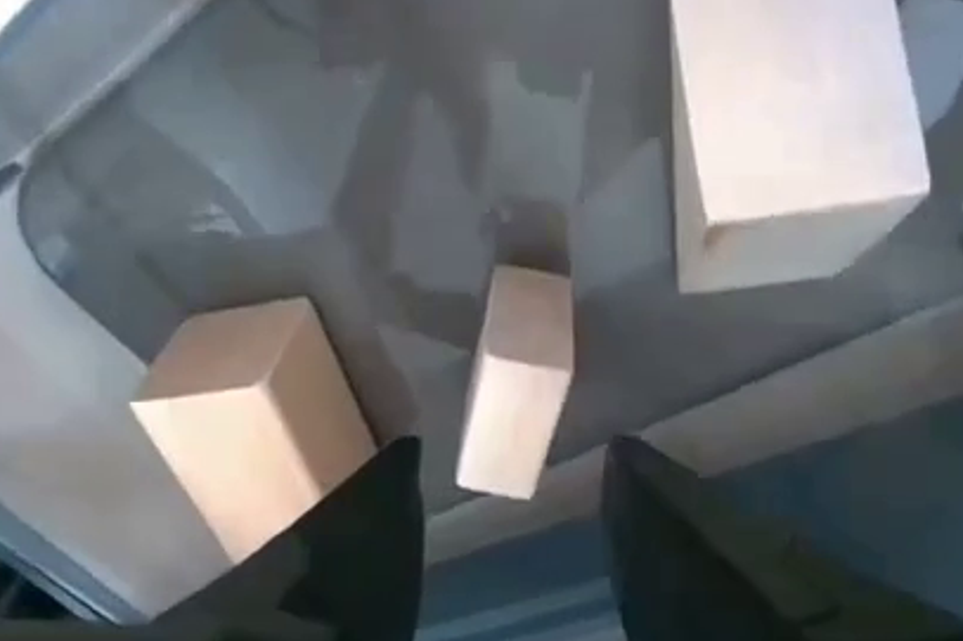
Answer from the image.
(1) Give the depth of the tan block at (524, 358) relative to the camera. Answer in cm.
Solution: 11.8 cm
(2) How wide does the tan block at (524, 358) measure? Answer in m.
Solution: 0.015 m
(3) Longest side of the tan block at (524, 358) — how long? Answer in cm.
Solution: 4.0 cm
